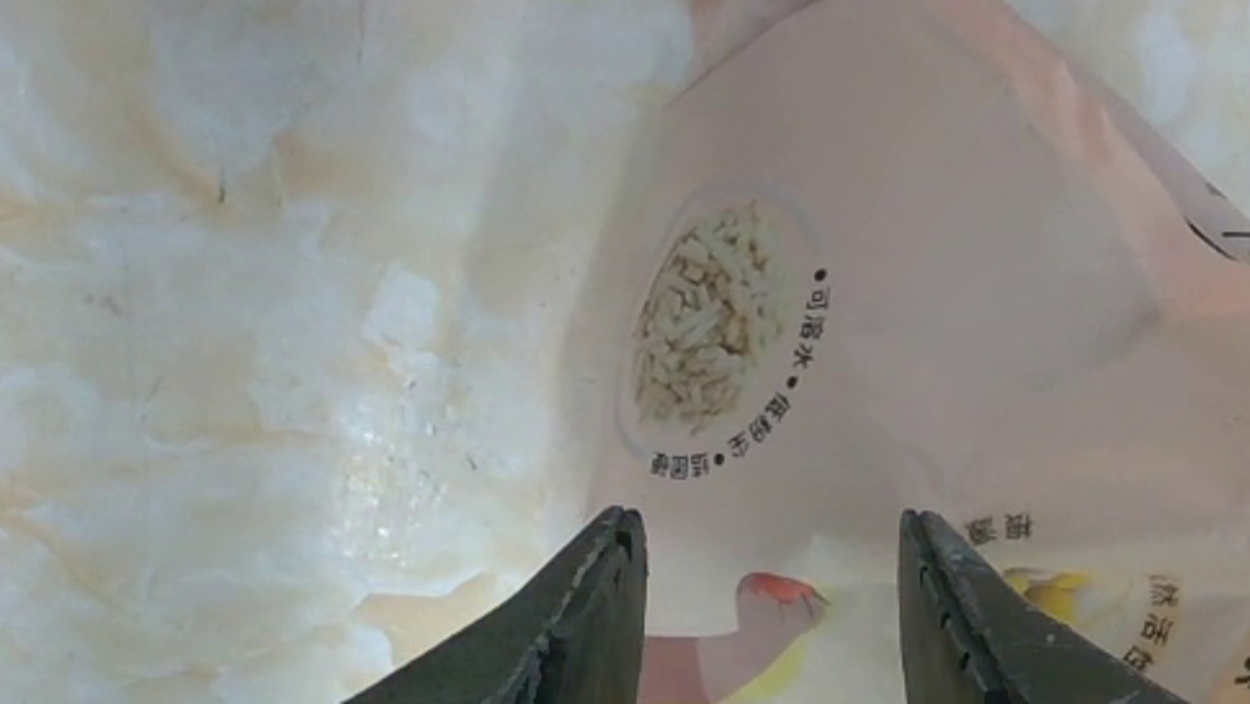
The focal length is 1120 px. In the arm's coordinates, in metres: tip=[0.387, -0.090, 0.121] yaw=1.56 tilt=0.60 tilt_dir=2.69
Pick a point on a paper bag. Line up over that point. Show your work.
Paper bag: pixel (967, 321)
Spot straight below the gripper: (685, 406)
Gap right in the picture ≈ 0.042 m
Gap up in the picture ≈ 0.019 m
Picture right, in the arm's axes = (cos(yaw), sin(yaw)) = (cos(1.56), sin(1.56)) = (0.011, 1.000)
Picture up, in the arm's axes = (-sin(yaw), cos(yaw)) = (-1.000, 0.011)
Move = gap right × picture right + gap up × picture up = 0.042 × (0.011, 1.000) + 0.019 × (-1.000, 0.011) = (-0.019, 0.042) m
Goal = tip + move = (0.387, -0.090) + (-0.019, 0.042) = (0.368, -0.048) m
Distance to move = √((-0.019)² + 0.042²) = 0.046 m
Lined up already (within 0.02 m)? 0.046 ≥ 0.02, so no
